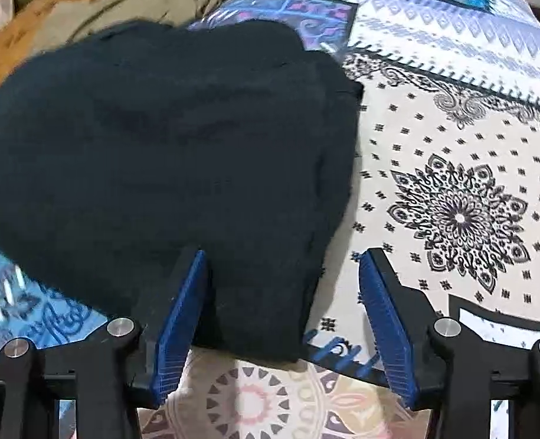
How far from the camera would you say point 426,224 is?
8.01 inches

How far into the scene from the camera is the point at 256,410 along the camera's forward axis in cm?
12.3

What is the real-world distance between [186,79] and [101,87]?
0.049 metres

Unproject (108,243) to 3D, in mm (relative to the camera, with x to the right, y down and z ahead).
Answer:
(-66, 11, 140)

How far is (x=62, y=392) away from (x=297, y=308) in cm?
8.8

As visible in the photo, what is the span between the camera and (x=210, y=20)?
1.064 ft

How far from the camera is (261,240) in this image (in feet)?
0.473

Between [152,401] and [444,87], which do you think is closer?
[152,401]

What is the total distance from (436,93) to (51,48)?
19.88 inches

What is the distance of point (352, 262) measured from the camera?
17.3cm

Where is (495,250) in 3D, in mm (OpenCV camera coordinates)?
(140, 24, 198)

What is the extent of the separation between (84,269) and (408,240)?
0.531 feet

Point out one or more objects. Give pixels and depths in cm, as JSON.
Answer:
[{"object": "patchwork bedspread", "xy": [463, 215], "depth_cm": 21.4}]

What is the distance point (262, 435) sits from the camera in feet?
0.385

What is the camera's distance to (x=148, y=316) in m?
0.087

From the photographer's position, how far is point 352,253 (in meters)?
0.176

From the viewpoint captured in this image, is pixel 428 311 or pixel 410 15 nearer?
pixel 428 311

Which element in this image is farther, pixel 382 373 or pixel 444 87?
pixel 444 87
